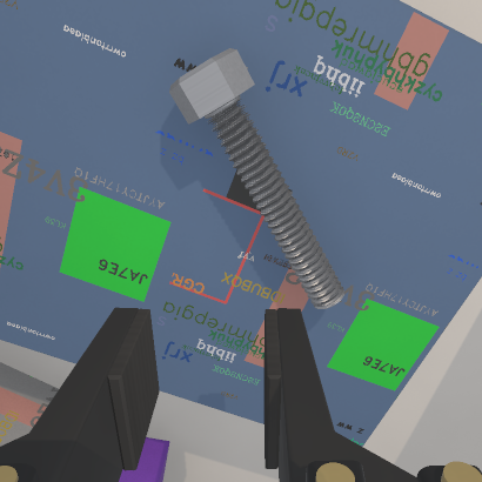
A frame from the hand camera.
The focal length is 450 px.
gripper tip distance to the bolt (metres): 0.044
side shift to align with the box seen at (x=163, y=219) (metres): left: 0.015
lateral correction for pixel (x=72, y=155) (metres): left: 0.037
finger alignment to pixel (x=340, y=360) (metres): right: 0.036 / down: 0.031
